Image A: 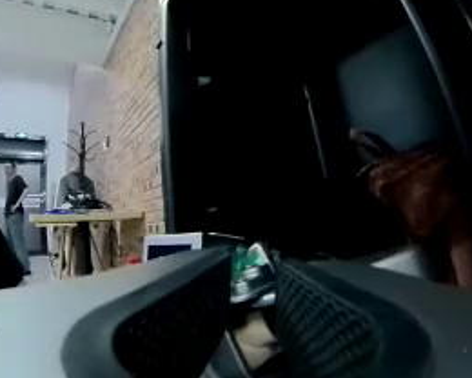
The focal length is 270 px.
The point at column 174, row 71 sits 37cm from the camera.
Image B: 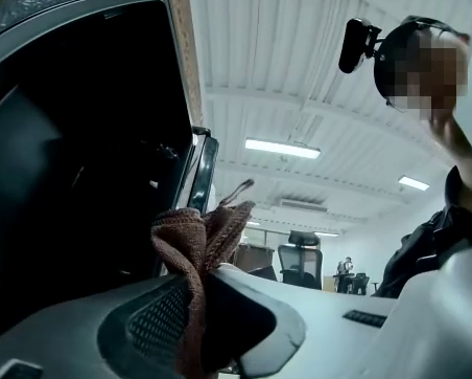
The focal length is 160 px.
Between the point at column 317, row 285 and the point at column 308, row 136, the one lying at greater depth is the point at column 308, row 136.
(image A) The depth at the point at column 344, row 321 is 7cm.
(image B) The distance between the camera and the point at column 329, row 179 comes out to 355cm.
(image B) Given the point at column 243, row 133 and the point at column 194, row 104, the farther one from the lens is the point at column 243, row 133.
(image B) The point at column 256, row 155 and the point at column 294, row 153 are 88cm apart.
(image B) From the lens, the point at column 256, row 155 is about 316cm away.
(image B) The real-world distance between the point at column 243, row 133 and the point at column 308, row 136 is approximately 110cm.
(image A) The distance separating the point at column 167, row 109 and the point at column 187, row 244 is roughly 24cm.
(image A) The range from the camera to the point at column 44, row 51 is 227cm.
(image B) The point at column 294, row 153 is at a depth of 246cm.
